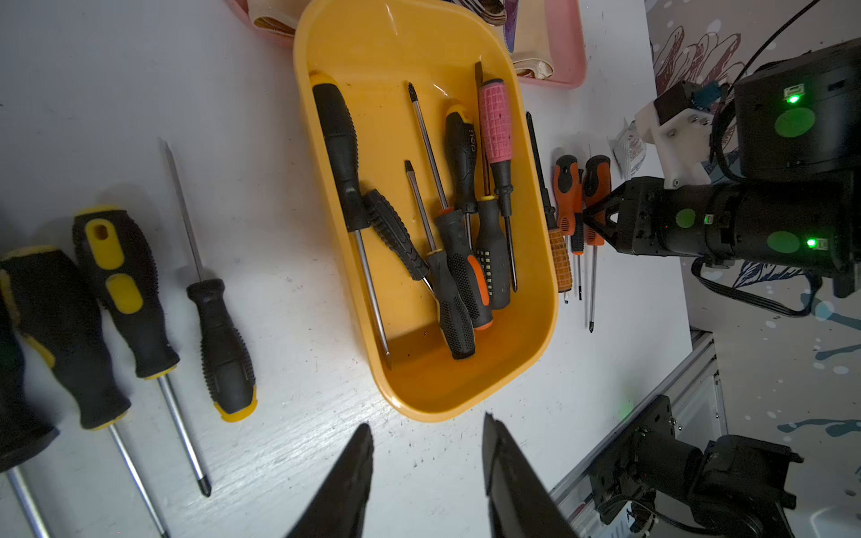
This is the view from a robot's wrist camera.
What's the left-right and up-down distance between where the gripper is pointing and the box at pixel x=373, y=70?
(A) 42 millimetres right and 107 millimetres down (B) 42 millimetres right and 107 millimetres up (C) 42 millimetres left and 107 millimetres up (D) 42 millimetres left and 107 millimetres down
C
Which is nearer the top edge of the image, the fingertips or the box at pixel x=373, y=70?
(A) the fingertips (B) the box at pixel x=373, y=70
B
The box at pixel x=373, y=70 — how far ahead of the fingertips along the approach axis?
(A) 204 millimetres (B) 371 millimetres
A
